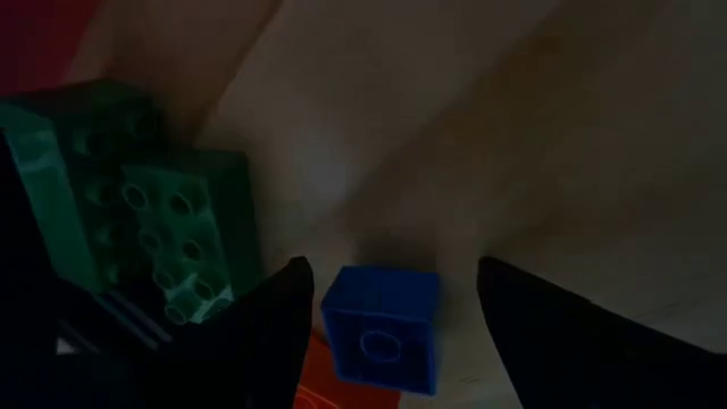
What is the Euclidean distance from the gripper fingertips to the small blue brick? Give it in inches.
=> 0.5
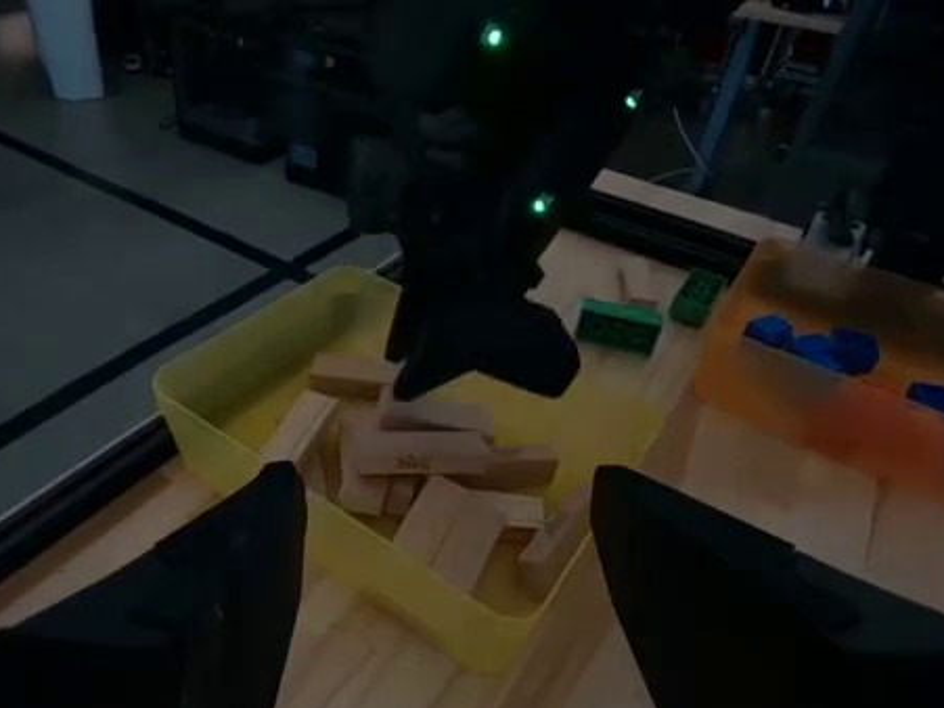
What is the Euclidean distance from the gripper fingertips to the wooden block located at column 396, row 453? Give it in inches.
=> 11.4
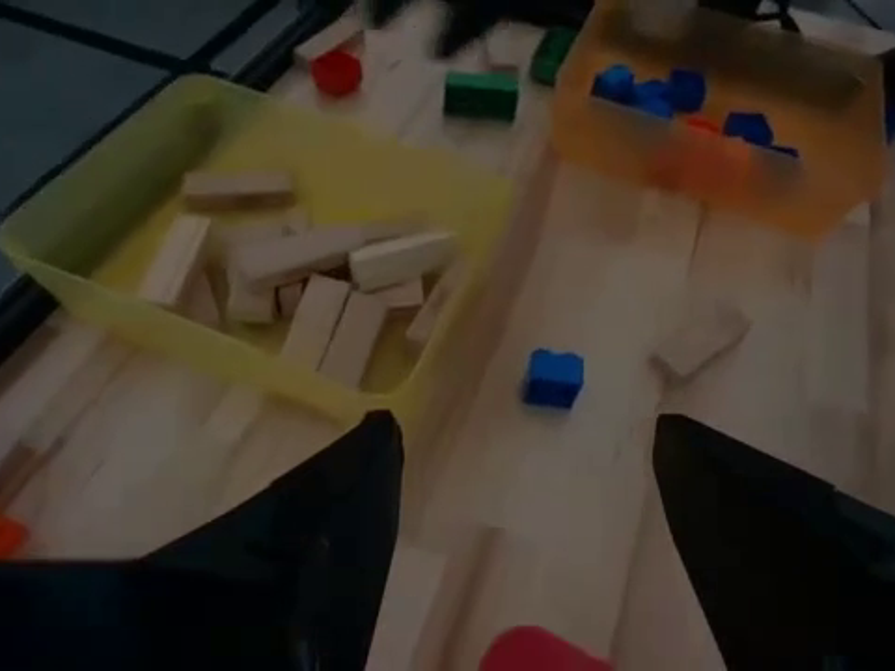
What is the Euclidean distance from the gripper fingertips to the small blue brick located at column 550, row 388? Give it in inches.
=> 10.0
